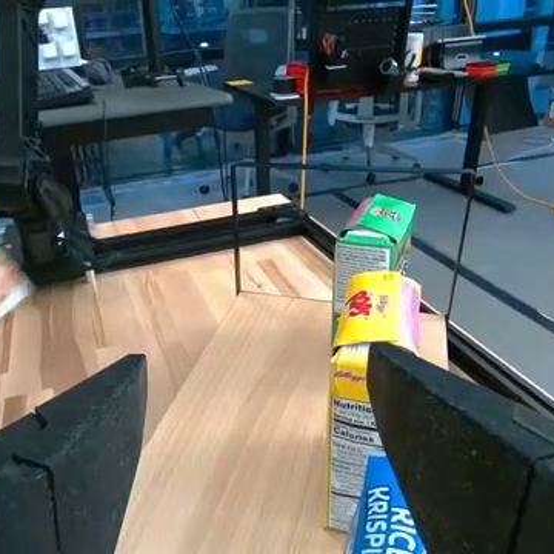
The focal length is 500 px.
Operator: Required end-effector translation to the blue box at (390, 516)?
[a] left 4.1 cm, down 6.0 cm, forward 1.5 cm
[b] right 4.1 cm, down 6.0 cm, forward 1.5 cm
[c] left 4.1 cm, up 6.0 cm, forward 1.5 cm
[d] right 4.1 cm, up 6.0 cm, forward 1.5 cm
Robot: b
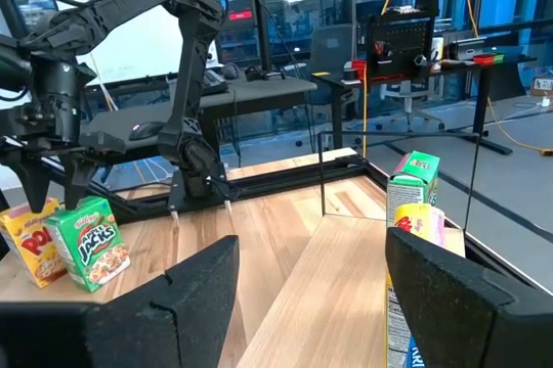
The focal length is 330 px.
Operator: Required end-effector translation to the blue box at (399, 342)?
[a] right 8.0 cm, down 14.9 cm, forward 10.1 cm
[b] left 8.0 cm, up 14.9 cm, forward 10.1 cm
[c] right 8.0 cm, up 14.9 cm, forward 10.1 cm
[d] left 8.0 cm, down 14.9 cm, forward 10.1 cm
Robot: a
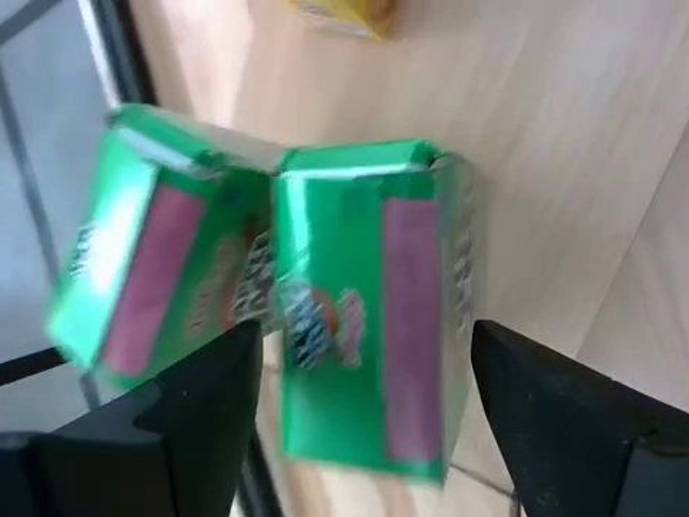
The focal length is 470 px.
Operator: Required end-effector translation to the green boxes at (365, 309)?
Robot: left 0.3 cm, up 1.1 cm, back 0.5 cm
